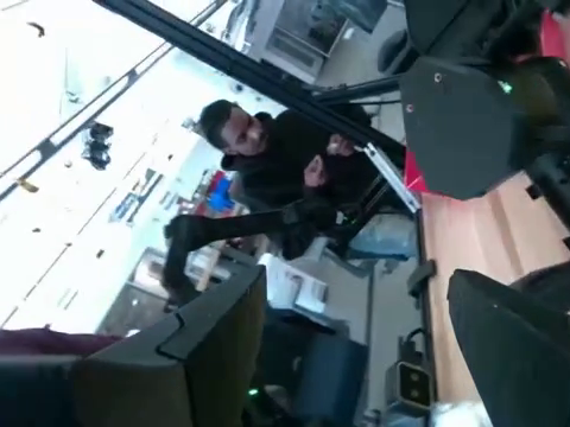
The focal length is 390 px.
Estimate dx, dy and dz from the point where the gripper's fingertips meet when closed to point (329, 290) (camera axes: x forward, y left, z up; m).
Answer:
(3.182, -0.367, -0.639)

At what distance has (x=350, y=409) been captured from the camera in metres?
1.246

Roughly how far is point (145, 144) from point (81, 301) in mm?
1825

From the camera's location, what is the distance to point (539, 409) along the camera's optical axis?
0.209 feet

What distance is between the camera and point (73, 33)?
3.614m

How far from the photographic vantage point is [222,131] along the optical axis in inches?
46.06

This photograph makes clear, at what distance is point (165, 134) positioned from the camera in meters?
4.498

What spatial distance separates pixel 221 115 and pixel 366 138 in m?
0.600

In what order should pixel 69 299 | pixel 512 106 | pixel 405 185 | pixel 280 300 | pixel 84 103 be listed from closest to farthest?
pixel 512 106 → pixel 405 185 → pixel 280 300 → pixel 84 103 → pixel 69 299

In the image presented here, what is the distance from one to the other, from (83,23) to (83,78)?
0.513 metres

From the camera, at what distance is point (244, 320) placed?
86mm

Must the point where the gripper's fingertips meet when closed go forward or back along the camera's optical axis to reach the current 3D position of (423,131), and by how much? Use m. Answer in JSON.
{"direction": "forward", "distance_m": 0.089}

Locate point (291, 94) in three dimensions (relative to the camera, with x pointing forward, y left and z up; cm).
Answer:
(66.9, -1.3, 20.7)

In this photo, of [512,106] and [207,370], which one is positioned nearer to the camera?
[207,370]

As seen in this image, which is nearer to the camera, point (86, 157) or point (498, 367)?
point (498, 367)

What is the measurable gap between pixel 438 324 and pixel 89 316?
4.574 metres

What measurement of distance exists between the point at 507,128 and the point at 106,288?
4.770 metres

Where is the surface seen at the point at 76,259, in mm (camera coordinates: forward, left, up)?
(4253, 2182, -482)

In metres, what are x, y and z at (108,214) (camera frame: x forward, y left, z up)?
(4.377, 1.908, -0.007)

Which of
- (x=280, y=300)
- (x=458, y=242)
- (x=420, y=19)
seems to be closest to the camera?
(x=420, y=19)

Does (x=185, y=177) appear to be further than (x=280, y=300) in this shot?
Yes

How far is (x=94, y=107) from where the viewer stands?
3.316 meters

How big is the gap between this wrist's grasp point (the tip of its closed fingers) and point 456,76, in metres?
0.121

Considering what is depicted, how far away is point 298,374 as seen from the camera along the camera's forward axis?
1.612 metres

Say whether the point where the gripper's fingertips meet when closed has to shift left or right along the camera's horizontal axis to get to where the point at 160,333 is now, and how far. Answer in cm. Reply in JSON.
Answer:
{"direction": "left", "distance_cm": 4.2}

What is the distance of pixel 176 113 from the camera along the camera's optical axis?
14.335ft

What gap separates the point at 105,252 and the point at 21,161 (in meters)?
1.874
